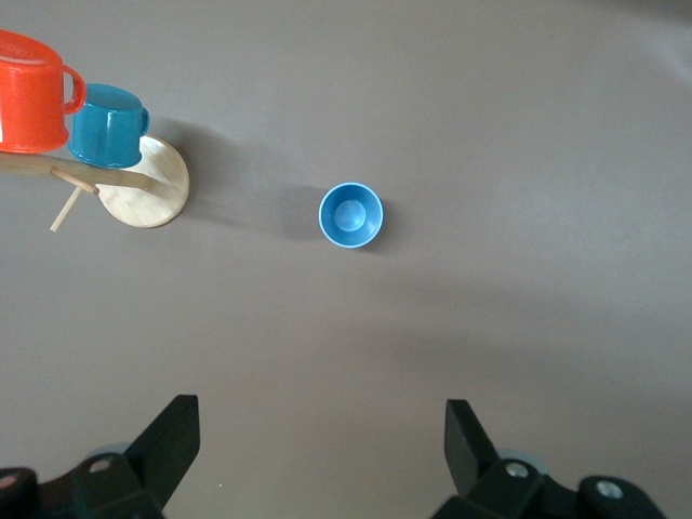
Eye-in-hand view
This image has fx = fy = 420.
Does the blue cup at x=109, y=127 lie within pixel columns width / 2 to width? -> no
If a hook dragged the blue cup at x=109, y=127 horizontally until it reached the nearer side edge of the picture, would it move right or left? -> left
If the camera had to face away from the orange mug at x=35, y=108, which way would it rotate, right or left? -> right
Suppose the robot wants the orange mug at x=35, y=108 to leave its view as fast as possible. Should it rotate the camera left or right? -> right
